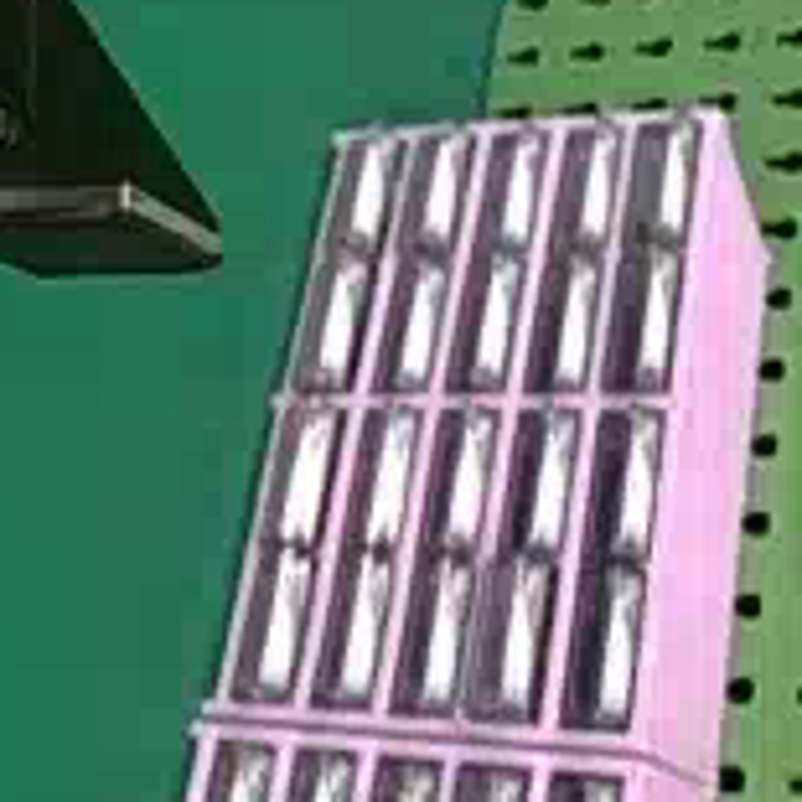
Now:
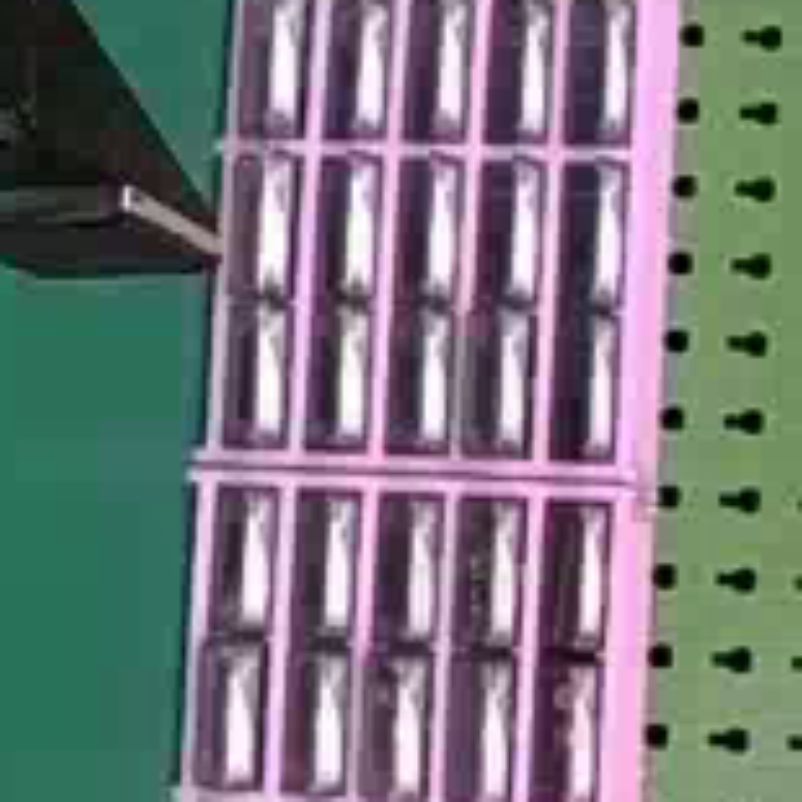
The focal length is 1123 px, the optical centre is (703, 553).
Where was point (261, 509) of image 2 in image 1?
[256, 768]
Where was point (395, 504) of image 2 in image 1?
[392, 770]
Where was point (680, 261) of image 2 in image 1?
[756, 521]
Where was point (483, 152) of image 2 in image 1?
[520, 402]
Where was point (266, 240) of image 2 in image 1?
[299, 490]
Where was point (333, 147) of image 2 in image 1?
[377, 400]
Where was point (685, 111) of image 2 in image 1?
[768, 370]
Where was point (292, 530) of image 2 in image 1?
[284, 791]
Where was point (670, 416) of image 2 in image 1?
[740, 687]
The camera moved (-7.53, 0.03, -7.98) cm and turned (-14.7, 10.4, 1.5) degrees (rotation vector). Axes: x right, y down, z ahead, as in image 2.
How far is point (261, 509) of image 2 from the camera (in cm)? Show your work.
Same point in image 1: (256, 768)
Lens distortion: small
With the camera's turn undone = (256, 768) rotated by (14.7, -10.4, -1.5) degrees = (11, 498)
Shift in x = 11 - 261 = -250 px
Pixels from centre = 11 - 703 = -692 px
Depth = (focal length * move right - pixels from centre * move ahead) / shift = (1123 * (-7.53) - (-692) * (-7.98)) / (-250) = (-8456.19 - 5522.16) / (-250) = -13978.35 / (-250) = 55.9 cm
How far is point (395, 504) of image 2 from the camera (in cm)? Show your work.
Same point in image 1: (392, 770)
Lens distortion: small
With the camera's turn undone = (392, 770) rotated by (14.7, -10.4, -1.5) degrees = (168, 494)
Shift in x = 168 - 395 = -227 px
Pixels from centre = 168 - 703 = -535 px
Depth = (focal length * move right - pixels from centre * move ahead) / shift = (1123 * (-7.53) - (-535) * (-7.98)) / (-227) = (-8456.19 - 4269.3) / (-227) = -12725.49 / (-227) = 56.1 cm
